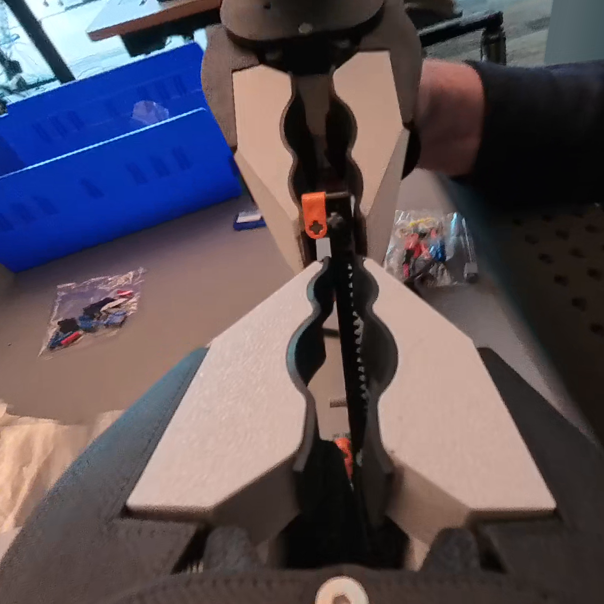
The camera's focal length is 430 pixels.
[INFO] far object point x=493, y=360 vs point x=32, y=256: Point x=32, y=256
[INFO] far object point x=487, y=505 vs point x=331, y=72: Point x=331, y=72
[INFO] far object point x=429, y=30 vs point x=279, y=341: Point x=429, y=30
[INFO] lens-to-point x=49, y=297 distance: 18in
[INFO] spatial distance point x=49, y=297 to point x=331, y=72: 15in
